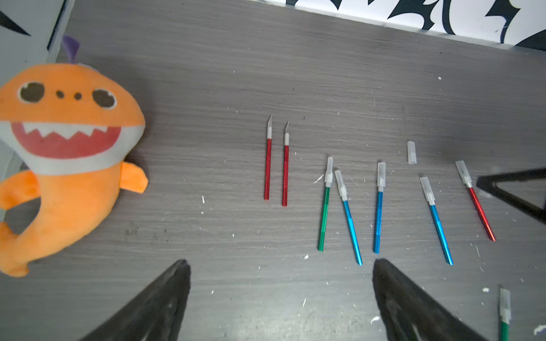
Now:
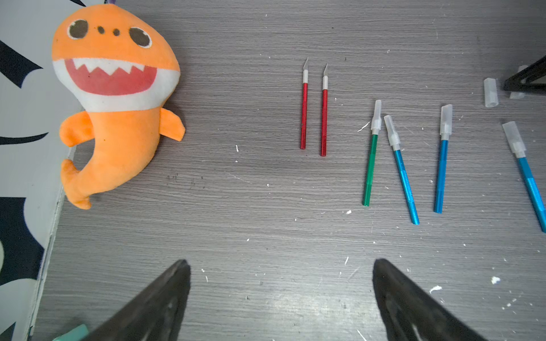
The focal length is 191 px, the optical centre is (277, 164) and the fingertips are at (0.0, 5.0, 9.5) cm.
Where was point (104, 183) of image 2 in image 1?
[48, 247]
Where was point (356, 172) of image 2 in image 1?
[313, 220]
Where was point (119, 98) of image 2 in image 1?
[77, 160]
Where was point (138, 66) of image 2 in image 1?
[100, 128]
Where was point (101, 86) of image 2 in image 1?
[56, 150]
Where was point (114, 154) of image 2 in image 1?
[65, 217]
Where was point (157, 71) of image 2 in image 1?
[121, 130]
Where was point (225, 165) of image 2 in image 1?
[191, 217]
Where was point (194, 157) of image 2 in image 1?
[157, 209]
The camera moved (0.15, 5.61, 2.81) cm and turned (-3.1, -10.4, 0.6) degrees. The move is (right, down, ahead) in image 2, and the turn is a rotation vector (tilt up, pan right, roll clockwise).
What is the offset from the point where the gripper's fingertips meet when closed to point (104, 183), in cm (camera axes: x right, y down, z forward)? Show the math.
Same point in image 1: (48, 247)
Lens distortion: small, but non-square pixels can throw off triangulation
Depth by eye ≈ 23.7 cm
Right of the camera ≈ -21.7 cm
Down from the camera ≈ 2.2 cm
Offset = (right, down, depth) - fingertips = (-21.7, 2.2, 23.7) - (0.0, 5.0, 9.5) = (-21.7, -2.8, 14.2) cm
If I closed now, would that point be between the fingertips? no
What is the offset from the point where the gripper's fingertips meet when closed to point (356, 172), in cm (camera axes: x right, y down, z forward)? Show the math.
Same point in image 1: (313, 220)
Lens distortion: small, but non-square pixels can throw off triangulation
Depth by eye ≈ 26.7 cm
Right of the camera = (x - centre x) × depth / focal length = (356 - 277) × 26.7 / 191 = 11.0 cm
Down from the camera = (y - centre y) × depth / focal length = (172 - 164) × 26.7 / 191 = 1.1 cm
Offset = (right, down, depth) - fingertips = (11.0, 1.1, 26.7) - (0.0, 5.0, 9.5) = (11.0, -3.9, 17.2) cm
If I closed now, would that point be between the fingertips? no
